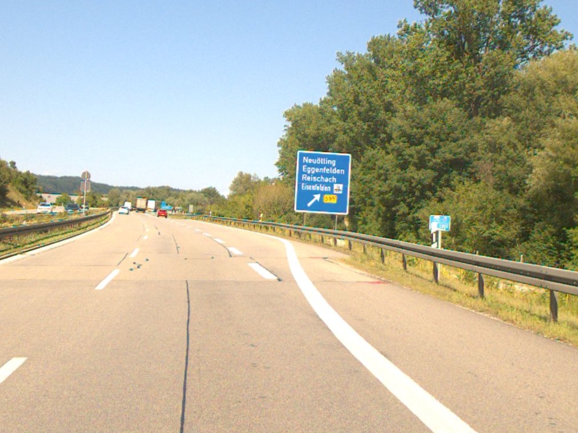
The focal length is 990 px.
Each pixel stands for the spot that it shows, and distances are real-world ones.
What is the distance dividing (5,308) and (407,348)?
22.8ft

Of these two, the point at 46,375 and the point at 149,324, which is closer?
the point at 46,375

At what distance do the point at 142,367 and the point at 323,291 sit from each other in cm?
952

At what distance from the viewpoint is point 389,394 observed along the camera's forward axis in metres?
8.34

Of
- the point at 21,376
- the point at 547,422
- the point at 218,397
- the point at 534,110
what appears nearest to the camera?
the point at 547,422

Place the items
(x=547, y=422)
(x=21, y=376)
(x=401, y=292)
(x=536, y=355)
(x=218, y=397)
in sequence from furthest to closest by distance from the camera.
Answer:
(x=401, y=292) → (x=536, y=355) → (x=21, y=376) → (x=218, y=397) → (x=547, y=422)

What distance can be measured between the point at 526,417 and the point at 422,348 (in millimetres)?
3671

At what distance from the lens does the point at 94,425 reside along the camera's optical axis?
698 centimetres

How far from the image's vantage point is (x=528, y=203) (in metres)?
64.8

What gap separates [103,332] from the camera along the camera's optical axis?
12.2m

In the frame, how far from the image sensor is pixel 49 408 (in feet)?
25.1

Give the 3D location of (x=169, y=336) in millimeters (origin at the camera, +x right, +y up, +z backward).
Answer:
(-1460, -1401, -12023)

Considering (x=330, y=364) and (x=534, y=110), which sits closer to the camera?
(x=330, y=364)

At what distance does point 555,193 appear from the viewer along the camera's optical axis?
215 ft

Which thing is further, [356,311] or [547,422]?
[356,311]

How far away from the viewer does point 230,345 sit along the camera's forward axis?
11296mm

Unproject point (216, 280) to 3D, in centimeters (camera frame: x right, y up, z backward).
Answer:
(-154, -131, -2094)

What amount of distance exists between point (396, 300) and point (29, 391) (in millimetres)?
9776

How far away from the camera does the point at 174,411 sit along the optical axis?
759 centimetres

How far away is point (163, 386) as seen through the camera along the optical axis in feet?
28.3

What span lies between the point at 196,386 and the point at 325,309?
6899 millimetres

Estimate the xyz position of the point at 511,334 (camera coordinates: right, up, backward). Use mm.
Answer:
(2734, -1394, -12404)

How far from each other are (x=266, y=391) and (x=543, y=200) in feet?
192
